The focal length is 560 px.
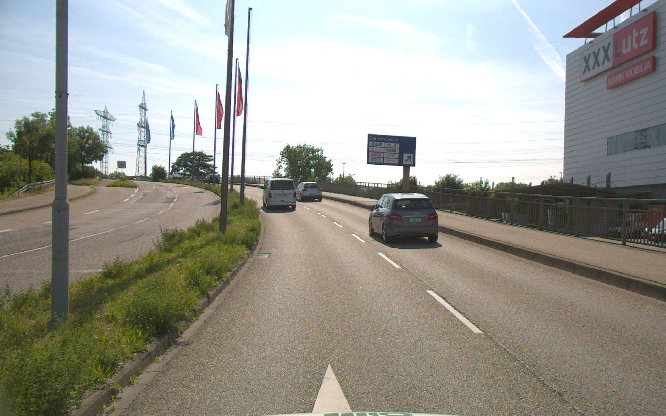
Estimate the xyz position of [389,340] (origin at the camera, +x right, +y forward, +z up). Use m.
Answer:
(0.56, 6.17, -1.43)

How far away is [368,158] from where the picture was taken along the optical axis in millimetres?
38989

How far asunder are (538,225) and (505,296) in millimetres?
12327

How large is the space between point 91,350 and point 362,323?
379 centimetres

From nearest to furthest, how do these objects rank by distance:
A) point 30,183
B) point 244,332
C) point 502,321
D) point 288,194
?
point 244,332, point 502,321, point 288,194, point 30,183

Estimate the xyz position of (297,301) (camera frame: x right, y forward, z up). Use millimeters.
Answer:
(-611, 8409, -1391)

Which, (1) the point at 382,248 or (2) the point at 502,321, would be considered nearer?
(2) the point at 502,321

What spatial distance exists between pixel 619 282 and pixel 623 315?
2.77 metres

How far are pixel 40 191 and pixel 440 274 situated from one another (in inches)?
1635

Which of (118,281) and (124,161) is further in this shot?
(124,161)

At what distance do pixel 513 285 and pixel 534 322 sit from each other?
2906mm

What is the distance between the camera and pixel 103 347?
3.88 metres

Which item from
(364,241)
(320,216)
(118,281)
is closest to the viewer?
(118,281)

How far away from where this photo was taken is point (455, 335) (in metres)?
6.48

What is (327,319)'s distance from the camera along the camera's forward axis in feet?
23.8

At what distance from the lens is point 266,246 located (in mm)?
17240

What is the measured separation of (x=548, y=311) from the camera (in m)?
7.83

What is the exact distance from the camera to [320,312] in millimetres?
7672

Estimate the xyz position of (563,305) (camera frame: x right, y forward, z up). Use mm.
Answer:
(3299, 8220, -1411)

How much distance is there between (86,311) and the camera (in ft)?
20.1

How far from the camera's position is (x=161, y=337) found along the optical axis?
19.3 feet

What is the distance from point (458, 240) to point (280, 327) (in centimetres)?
1281

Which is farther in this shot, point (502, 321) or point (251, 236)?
point (251, 236)
